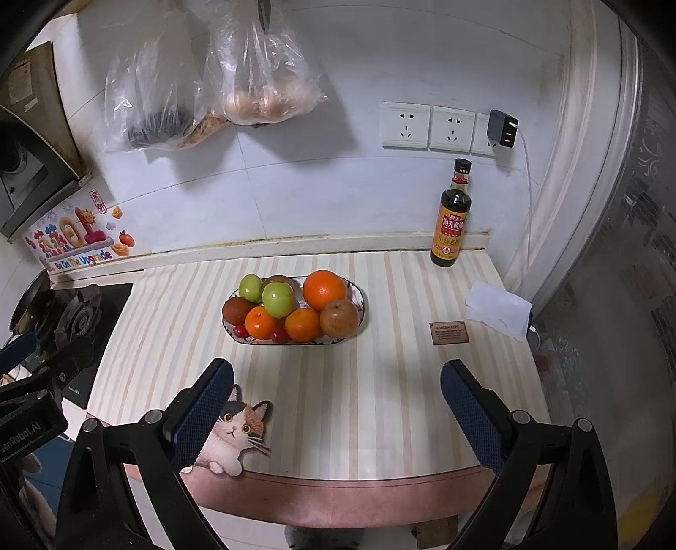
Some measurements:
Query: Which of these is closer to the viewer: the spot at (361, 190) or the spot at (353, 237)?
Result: the spot at (361, 190)
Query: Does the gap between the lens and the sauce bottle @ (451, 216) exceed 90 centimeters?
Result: no
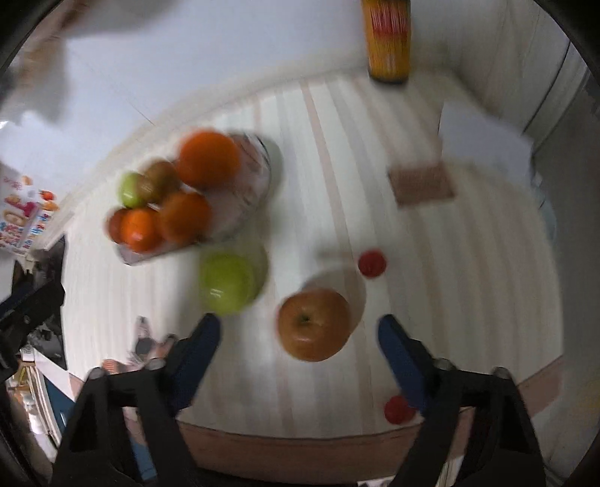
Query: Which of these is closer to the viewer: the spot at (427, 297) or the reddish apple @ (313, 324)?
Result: the reddish apple @ (313, 324)
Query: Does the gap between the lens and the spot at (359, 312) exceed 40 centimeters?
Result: no
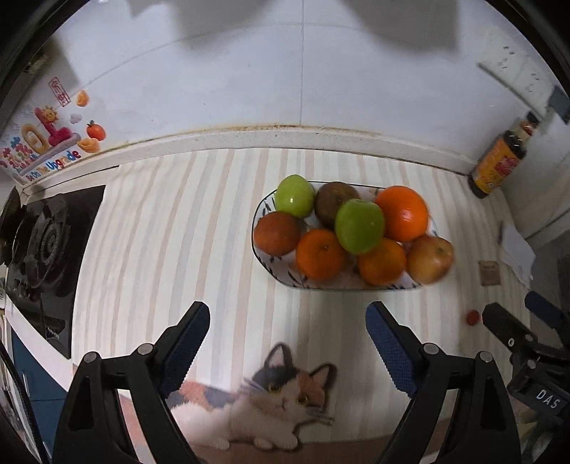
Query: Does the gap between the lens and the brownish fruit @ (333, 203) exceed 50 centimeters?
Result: no
